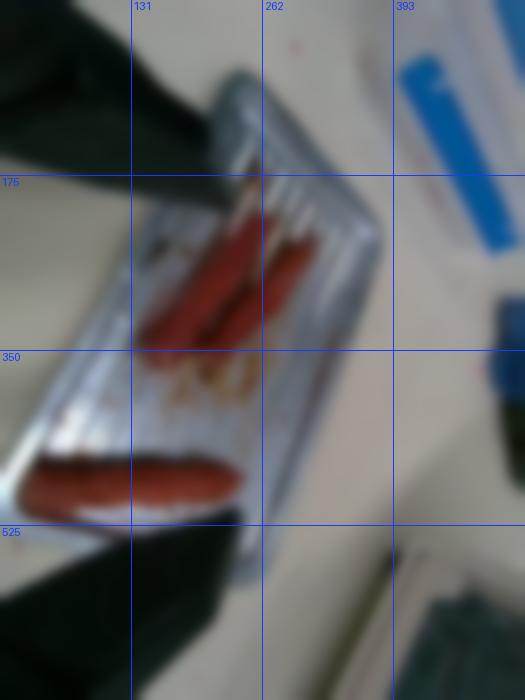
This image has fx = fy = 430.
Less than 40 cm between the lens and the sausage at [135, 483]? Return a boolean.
True
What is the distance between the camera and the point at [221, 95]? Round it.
22 cm
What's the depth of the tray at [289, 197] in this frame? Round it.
25 cm
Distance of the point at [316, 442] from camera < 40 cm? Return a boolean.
True
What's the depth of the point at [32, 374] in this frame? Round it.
18 cm
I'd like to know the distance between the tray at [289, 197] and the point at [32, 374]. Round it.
17 cm
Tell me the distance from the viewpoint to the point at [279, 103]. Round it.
24 cm
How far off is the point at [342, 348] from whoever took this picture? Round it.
28 cm
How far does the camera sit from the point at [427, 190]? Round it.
36 cm
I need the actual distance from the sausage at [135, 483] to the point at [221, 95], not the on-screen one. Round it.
19 cm
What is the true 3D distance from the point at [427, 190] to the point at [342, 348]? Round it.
18 cm
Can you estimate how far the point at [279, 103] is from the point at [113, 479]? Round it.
21 cm
